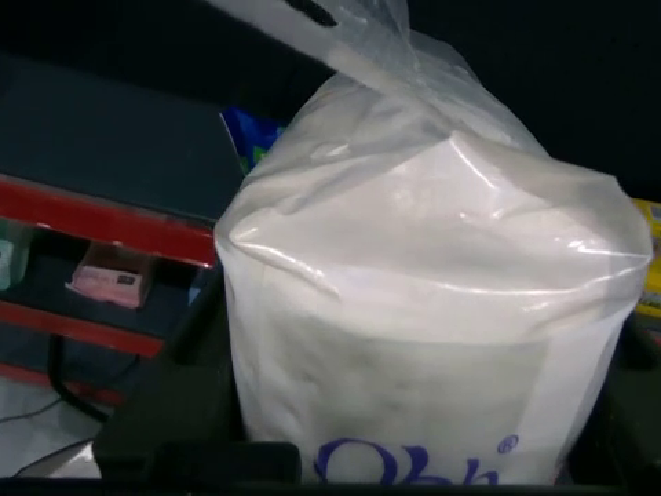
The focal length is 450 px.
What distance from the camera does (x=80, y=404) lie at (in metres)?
1.155

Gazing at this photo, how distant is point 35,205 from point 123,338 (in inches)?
16.89

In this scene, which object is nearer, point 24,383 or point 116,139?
point 116,139

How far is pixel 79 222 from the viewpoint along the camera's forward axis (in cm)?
43.2

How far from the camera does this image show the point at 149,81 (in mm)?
491

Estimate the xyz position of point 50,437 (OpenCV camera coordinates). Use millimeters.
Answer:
(-715, 484, 1199)

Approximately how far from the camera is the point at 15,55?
49.7 cm

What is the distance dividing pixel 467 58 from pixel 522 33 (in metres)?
0.065

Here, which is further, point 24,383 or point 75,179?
point 24,383

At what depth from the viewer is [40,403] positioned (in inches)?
48.51

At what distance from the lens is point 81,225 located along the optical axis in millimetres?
432

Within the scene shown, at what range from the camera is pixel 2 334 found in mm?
1231

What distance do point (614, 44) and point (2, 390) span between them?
5.027 feet

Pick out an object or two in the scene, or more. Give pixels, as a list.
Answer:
- tissue pack [430, 276]

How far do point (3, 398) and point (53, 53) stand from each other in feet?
3.634

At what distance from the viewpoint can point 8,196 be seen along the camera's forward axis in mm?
431

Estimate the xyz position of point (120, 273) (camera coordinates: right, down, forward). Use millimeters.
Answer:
(-352, 43, 780)

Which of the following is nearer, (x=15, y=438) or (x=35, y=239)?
(x=35, y=239)
